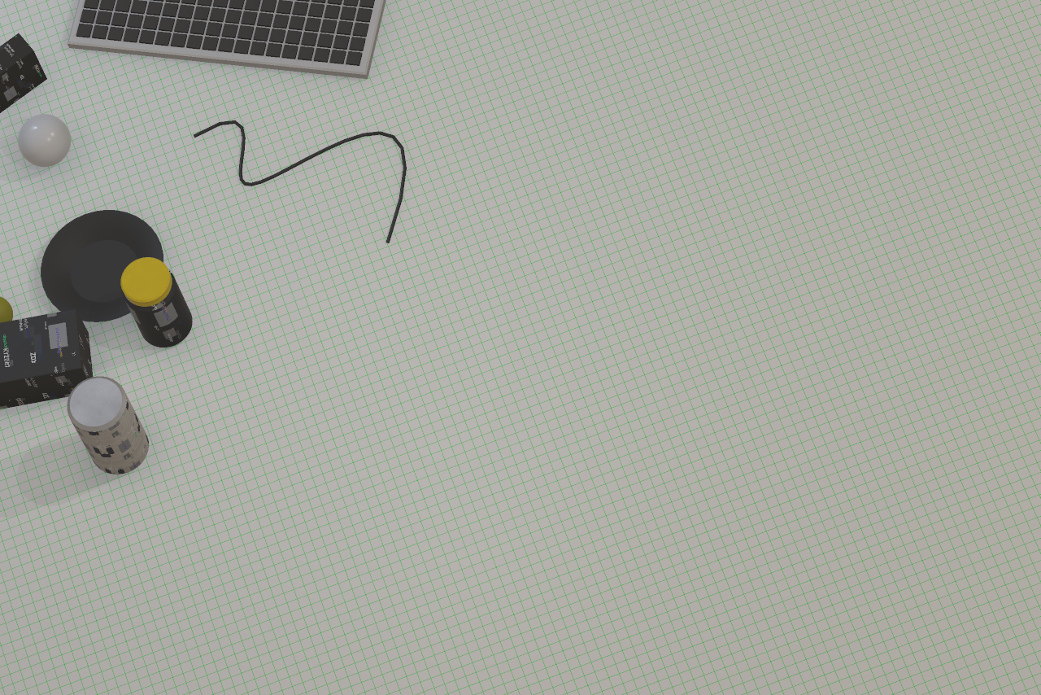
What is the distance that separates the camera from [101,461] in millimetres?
4975

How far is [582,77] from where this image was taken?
514.1 centimetres

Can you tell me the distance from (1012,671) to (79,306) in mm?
1133

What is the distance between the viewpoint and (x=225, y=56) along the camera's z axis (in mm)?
5203

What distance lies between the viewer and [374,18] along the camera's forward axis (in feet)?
17.051

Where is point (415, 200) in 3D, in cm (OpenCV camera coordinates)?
(-11.8, -16.5, 510.3)

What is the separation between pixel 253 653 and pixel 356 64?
2.354ft

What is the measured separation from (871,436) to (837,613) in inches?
8.19

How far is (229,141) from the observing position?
517.0 centimetres

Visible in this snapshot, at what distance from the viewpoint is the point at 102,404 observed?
4.908m

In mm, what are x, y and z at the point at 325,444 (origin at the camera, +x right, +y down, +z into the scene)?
(-214, 107, 4986)

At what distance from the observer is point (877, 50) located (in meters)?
5.104

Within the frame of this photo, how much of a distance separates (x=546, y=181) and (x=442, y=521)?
0.424 meters

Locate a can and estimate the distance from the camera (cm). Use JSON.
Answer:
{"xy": [107, 425], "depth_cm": 489.9}

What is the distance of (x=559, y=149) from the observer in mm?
5106
